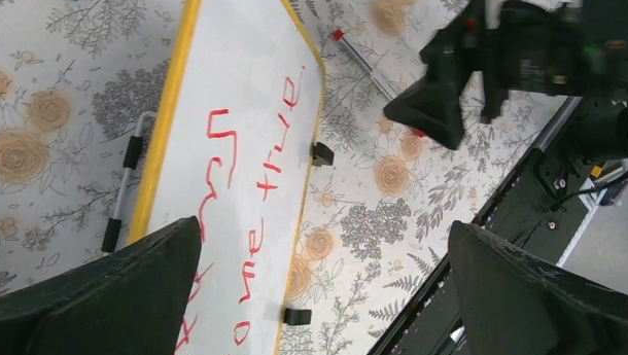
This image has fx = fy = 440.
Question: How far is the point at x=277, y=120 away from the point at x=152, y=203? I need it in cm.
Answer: About 13.9 centimeters, straight-line.

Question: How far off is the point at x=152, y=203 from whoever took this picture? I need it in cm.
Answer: It's 19.4 centimeters away.

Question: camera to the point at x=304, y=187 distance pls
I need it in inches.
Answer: The camera is 15.4 inches from the point at x=304, y=187.

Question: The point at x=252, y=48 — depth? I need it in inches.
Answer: Depth: 10.4 inches.

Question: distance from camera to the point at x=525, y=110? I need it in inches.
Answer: I'd say 21.4 inches.

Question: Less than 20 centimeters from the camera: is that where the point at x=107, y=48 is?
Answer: No

